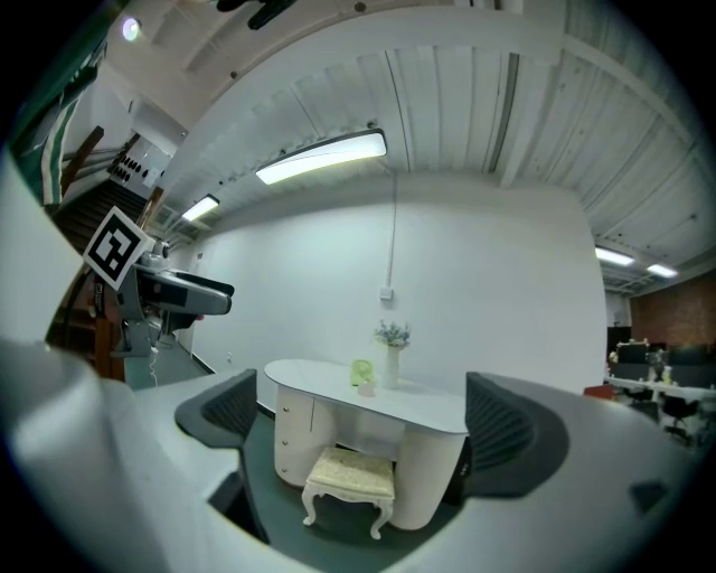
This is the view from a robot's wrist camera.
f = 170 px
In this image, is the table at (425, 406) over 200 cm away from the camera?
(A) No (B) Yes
A
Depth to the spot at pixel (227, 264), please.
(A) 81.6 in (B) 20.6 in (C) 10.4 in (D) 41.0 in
A
